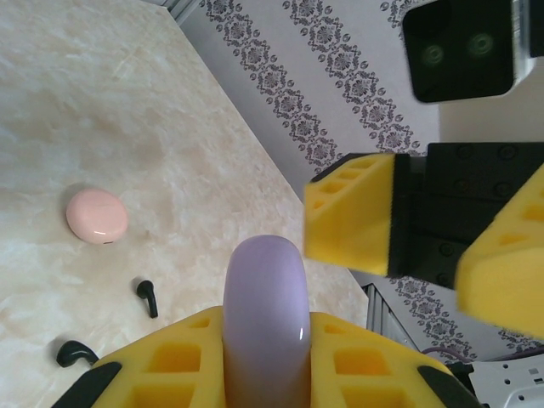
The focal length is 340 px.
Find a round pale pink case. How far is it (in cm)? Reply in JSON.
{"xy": [97, 216], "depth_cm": 27.0}
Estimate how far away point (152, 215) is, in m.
0.344
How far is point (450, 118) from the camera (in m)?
0.160
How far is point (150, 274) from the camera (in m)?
0.306
